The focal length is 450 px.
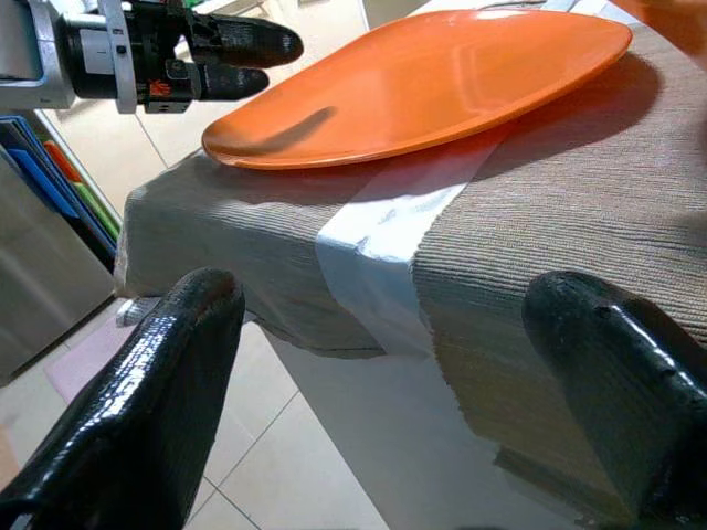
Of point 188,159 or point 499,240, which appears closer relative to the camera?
point 499,240

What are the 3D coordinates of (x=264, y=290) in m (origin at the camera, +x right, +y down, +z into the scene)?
(-0.045, 0.016, 0.232)

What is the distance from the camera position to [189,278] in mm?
92

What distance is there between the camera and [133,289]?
1.192 ft

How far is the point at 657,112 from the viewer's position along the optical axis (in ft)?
0.563

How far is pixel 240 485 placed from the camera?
960 mm

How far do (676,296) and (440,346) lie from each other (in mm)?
71

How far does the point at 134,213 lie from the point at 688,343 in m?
0.300

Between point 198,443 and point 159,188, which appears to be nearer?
point 198,443

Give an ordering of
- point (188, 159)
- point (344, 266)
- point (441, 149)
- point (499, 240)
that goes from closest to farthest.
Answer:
point (499, 240), point (344, 266), point (441, 149), point (188, 159)

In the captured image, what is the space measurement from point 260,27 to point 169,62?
6.1 cm

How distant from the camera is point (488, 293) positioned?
0.131 meters

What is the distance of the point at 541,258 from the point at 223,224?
154 millimetres

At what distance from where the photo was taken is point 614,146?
0.541 feet

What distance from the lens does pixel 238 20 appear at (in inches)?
10.83

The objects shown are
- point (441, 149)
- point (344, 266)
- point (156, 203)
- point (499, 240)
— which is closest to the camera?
point (499, 240)

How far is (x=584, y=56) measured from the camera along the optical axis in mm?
200

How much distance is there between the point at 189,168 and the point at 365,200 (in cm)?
15.9

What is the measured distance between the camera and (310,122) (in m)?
0.285

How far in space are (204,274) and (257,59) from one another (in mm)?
242

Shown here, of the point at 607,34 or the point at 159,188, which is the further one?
the point at 159,188

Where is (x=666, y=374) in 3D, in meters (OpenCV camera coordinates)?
(0.046, 0.017, 0.064)

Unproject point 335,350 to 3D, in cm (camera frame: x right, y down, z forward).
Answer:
(-0.8, 4.8, 23.4)
